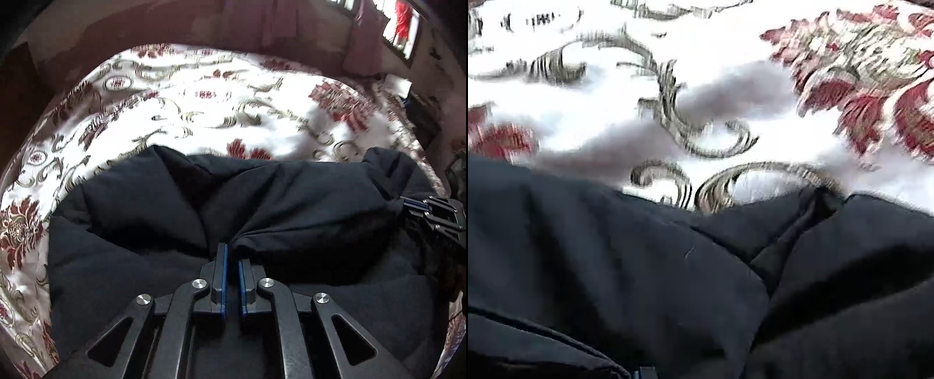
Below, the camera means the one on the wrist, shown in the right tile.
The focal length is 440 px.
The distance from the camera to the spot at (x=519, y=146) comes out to 0.248 m.
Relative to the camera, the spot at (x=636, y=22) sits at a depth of 0.352 m.
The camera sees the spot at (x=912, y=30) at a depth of 0.294 m.
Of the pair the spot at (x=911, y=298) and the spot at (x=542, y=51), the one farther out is the spot at (x=542, y=51).
